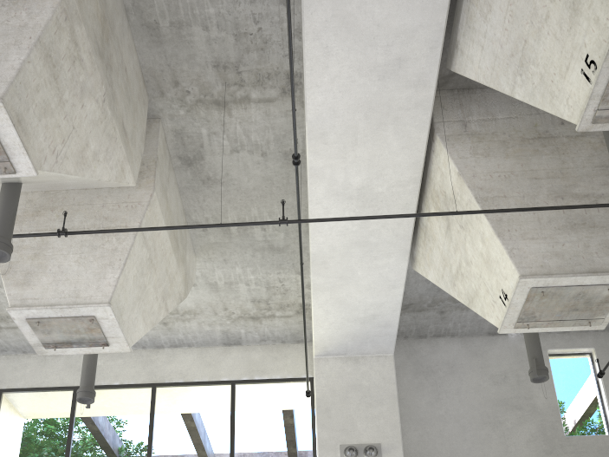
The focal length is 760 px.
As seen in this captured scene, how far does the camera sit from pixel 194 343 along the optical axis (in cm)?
1427

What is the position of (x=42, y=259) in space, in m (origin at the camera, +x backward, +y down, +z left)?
(-8.53, 0.35, 2.94)

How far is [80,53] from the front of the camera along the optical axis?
688 centimetres

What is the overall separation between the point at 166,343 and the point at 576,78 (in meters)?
9.75

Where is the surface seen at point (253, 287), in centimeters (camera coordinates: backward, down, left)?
(-1284, 99, 86)

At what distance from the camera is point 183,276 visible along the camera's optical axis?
10735mm

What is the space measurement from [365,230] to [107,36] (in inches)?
170

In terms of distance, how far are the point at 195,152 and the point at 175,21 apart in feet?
6.51

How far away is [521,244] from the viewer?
820 centimetres

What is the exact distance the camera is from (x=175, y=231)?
33.9ft

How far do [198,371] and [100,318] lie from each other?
6.00 meters

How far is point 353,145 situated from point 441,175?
1116 mm

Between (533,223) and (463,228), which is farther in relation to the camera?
(463,228)

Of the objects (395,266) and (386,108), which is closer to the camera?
(386,108)

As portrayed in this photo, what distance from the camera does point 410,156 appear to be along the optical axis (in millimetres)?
9427

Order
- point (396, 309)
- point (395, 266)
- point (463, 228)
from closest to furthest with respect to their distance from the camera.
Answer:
point (463, 228), point (395, 266), point (396, 309)

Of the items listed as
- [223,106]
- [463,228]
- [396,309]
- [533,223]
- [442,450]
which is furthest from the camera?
[442,450]

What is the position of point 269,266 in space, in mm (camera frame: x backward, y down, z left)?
(-12386, 618, 560)

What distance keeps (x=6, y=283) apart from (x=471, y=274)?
5.37 metres

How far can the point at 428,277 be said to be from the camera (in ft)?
35.3

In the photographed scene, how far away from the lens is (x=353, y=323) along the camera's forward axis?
1240 cm

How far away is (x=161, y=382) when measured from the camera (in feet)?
45.6
